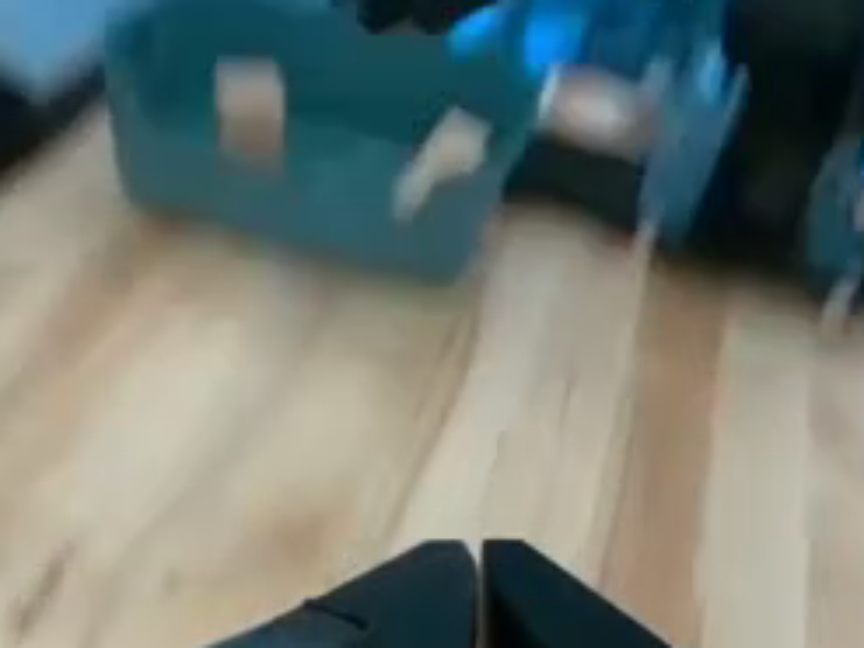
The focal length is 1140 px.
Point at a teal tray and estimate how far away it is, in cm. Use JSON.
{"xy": [376, 85], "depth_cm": 61.6}
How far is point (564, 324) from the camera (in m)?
0.551
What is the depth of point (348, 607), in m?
0.086
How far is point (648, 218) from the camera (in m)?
0.615
